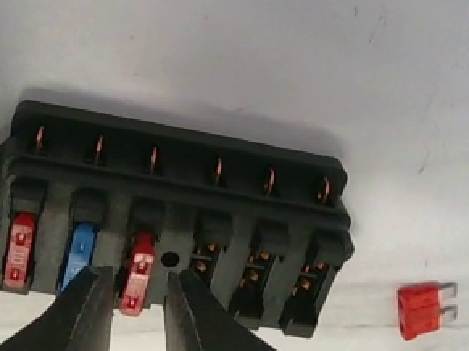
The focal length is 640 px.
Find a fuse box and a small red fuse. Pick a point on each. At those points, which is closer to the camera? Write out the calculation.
Fuse box: pixel (147, 200), depth ≈ 15.0 cm
Small red fuse: pixel (423, 313), depth ≈ 20.2 cm
Comparison: 15.0 < 20.2
Answer: fuse box
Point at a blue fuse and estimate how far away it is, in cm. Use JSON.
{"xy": [83, 242], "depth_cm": 14.8}
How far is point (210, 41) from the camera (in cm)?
15.8
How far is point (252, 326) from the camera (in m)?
0.171
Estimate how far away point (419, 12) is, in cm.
15.6
